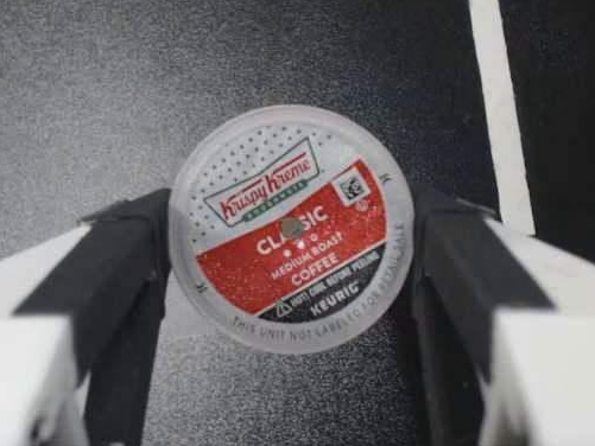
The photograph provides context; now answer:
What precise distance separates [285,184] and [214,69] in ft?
0.47

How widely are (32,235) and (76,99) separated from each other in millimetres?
50

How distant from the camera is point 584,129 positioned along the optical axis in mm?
223

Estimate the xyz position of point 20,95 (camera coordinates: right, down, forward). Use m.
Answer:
(-0.099, -0.046, 0.267)

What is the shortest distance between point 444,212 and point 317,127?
2.6 cm

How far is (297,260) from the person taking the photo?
12.1 cm

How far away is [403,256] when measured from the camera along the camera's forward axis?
0.12m

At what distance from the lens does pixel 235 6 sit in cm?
25.4

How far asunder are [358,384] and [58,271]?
155 mm

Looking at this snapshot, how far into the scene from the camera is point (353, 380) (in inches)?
8.88

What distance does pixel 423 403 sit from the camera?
0.22m

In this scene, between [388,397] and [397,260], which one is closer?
[397,260]

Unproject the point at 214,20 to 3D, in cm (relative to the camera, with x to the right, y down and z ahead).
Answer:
(-2.8, -6.9, 25.5)

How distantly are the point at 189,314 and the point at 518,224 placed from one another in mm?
105

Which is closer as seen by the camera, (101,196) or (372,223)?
(372,223)

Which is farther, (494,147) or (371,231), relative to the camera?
(494,147)

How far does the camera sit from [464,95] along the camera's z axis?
0.23m

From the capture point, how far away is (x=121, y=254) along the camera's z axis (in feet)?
0.29

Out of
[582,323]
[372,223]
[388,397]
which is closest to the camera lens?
[582,323]

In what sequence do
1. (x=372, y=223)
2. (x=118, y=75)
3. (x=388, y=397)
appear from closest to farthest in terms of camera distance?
(x=372, y=223) < (x=388, y=397) < (x=118, y=75)

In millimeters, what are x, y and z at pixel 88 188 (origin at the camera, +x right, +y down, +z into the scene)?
(-71, -12, 255)

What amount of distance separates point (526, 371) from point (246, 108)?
0.637 feet

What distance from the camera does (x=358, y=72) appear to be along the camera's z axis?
241mm
